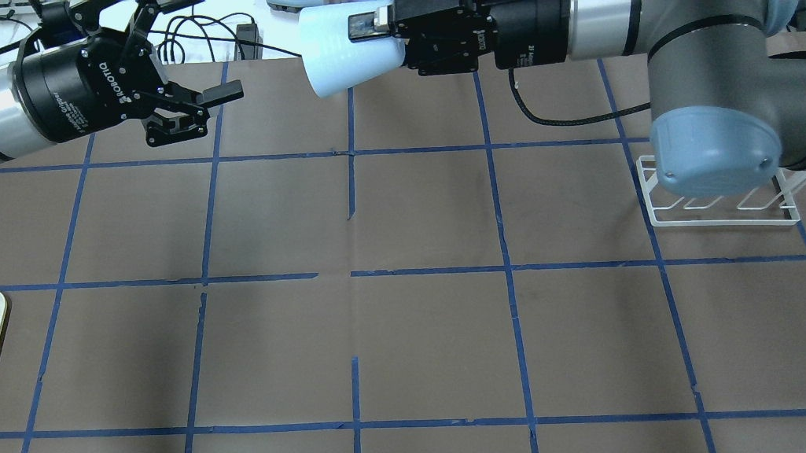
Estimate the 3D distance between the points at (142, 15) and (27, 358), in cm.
63.0
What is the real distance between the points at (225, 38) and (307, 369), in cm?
80.2
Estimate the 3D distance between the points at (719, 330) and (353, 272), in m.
0.551
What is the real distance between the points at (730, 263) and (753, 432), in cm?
26.4
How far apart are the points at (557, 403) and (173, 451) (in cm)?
55.1
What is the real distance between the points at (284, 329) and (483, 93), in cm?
57.5
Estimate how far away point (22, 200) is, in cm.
98.6
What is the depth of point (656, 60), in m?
0.415
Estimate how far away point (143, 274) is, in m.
0.906
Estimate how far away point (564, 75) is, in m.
1.032
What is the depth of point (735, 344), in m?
0.803
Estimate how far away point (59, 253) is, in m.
0.934
